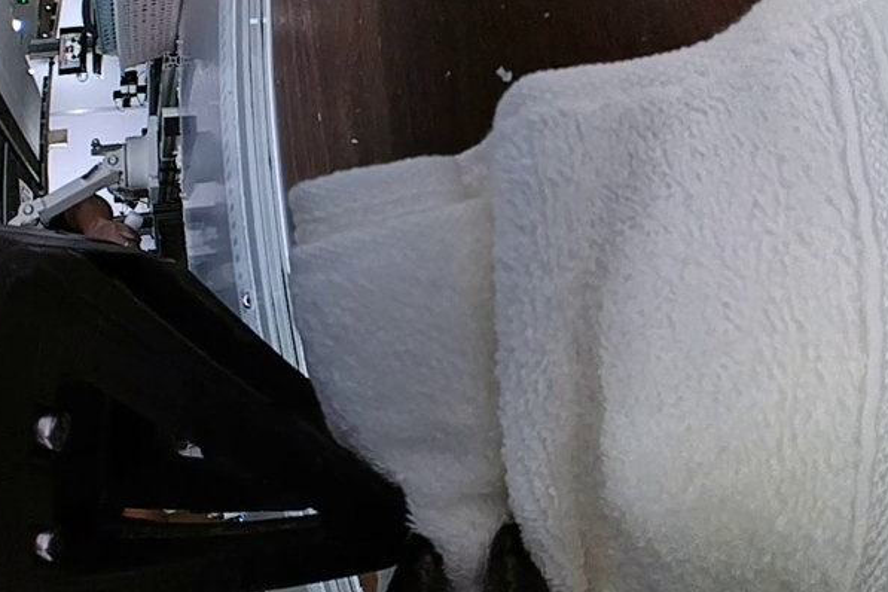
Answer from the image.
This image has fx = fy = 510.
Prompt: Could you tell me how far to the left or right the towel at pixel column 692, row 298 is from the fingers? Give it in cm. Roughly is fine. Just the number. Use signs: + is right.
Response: 3

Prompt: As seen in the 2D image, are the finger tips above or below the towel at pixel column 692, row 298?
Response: below

